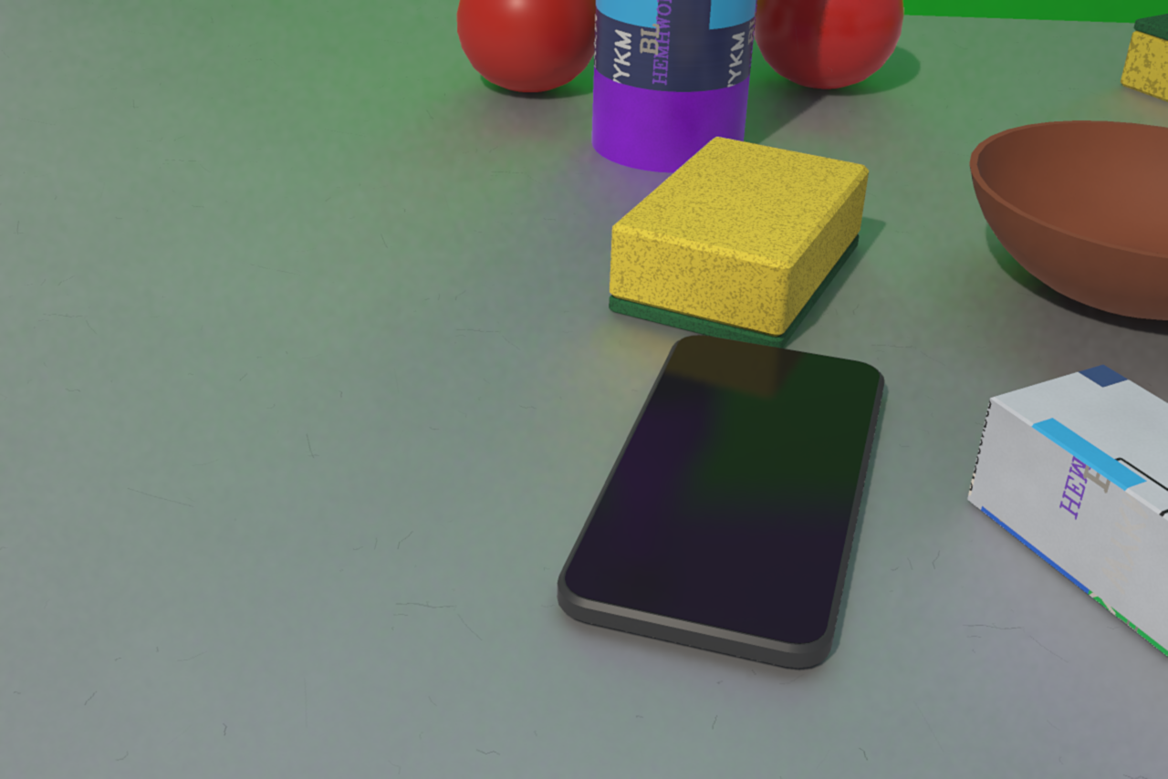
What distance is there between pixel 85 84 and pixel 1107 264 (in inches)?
20.94

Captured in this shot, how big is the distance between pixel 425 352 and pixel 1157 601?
0.256 meters

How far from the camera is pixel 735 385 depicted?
0.450 metres

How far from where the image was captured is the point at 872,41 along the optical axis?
0.703 meters

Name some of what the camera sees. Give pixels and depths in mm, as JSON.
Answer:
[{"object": "phone", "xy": [732, 503], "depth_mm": 392}]

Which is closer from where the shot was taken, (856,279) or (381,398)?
(381,398)

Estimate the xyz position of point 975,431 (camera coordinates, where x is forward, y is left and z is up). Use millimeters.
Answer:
(445, -132, -14)

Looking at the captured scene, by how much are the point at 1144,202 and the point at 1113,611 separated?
0.901 ft

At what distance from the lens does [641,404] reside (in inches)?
17.83

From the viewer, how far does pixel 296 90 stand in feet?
2.350

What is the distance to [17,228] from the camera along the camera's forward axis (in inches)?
21.98

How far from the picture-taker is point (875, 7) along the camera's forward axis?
2.285 ft

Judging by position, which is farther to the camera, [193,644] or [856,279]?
[856,279]

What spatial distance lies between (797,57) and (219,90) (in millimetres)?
312

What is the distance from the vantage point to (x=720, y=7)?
23.41 inches

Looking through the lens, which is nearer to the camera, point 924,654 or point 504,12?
point 924,654

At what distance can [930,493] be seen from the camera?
413mm

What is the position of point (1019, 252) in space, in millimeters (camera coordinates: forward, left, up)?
(510, -168, 53)
